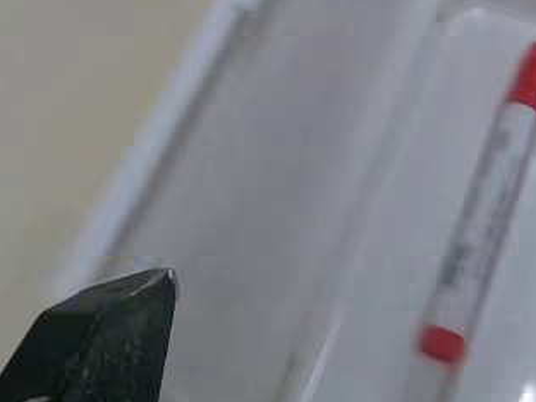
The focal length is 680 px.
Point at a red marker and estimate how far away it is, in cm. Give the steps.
Location: (485, 219)
Endpoints: (467, 194), (513, 209)
Span in the image = √((513 − 467)² + (209 − 194)²) = 48 px
Physical span ≈ 1.6 cm
Depth = focal length × physical span ÷ span in the image = 680 × 1.6 ÷ 48 = 22.7 cm
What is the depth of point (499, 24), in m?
0.27
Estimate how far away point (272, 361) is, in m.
0.21
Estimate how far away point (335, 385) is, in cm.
21.6
